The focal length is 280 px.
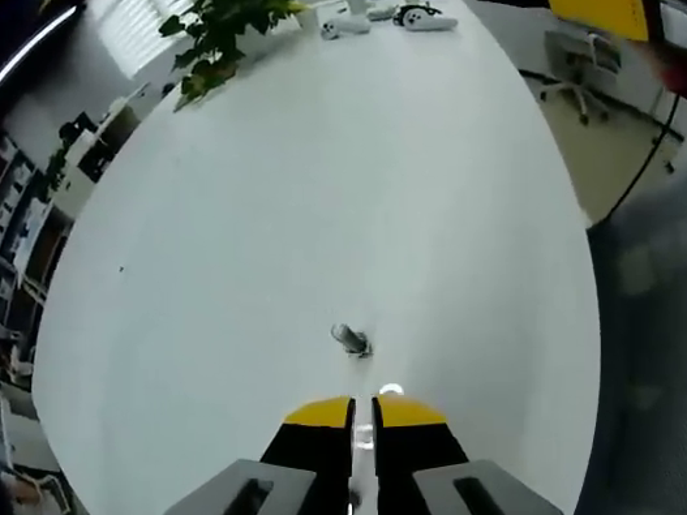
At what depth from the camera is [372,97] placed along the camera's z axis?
0.35 meters

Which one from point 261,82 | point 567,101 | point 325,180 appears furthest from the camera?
point 567,101

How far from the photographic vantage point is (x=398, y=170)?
269 mm

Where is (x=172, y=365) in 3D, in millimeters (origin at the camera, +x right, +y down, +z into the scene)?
(-181, 108, 231)

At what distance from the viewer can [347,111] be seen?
34.7 cm

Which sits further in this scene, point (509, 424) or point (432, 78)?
point (432, 78)

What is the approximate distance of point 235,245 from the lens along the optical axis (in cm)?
27.9

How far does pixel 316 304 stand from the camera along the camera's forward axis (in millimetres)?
222

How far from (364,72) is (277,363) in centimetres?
46.5

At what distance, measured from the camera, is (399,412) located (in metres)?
0.09

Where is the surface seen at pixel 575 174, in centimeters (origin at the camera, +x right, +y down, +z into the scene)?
(118.6, -46.3, 100.3)

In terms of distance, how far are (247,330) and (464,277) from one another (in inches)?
7.45

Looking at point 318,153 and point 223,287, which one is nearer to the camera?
point 223,287

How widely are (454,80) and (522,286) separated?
341mm

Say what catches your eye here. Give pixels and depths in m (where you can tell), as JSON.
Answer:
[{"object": "white bench", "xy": [316, 193], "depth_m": 0.282}, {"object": "plant", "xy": [230, 11]}]

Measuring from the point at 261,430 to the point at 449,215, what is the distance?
0.24m

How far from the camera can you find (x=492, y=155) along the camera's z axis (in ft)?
0.82

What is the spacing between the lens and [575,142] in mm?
1087
